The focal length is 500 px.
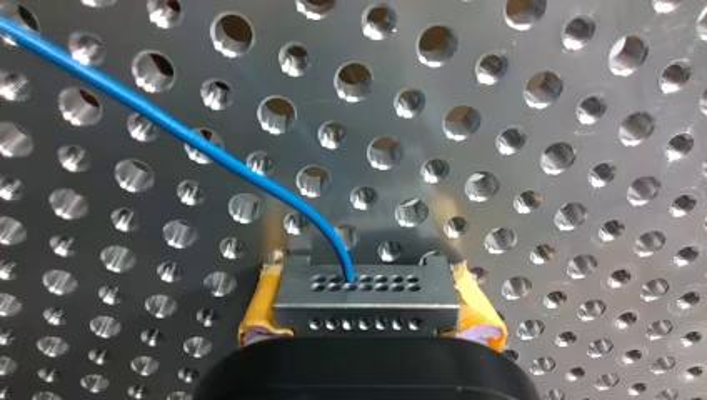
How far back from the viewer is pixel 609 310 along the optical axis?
16.4cm

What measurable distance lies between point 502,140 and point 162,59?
0.279 ft

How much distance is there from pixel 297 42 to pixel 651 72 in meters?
0.084

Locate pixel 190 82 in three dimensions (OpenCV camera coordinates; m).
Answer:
(-0.038, -0.030, 0.115)

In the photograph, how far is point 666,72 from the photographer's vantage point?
122mm

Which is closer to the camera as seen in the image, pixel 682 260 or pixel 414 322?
pixel 414 322

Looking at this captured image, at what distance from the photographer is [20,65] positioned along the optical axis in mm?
111

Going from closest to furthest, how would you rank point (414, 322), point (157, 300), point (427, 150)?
point (414, 322) → point (427, 150) → point (157, 300)

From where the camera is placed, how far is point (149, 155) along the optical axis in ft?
0.409

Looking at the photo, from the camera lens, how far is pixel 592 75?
12.0 cm

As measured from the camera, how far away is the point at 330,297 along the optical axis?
10.7 centimetres

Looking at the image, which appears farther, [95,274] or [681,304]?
[681,304]

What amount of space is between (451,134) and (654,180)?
2.36 inches

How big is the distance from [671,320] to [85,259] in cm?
18.5

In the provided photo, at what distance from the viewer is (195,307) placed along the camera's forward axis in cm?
15.4

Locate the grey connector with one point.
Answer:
[367,295]

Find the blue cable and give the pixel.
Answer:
[175,132]

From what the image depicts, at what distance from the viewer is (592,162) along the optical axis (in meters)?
0.133

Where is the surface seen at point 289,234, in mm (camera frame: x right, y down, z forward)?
(-19, 6, 140)
